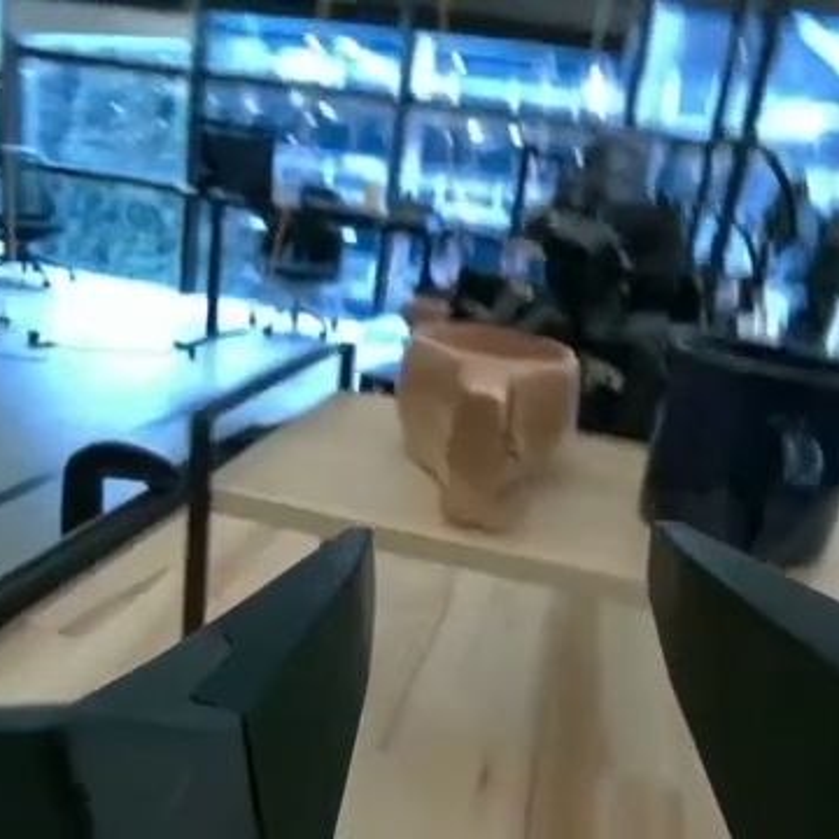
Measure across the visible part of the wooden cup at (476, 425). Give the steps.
Physical size ≈ 8.4 cm
Edge pixels: (400, 415), (564, 437)
Size in the image = sqrt((564 - 400)^2 + (437 - 415)^2) = 165 px
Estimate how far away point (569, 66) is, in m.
3.746
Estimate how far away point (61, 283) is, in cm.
461.9
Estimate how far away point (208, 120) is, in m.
4.204
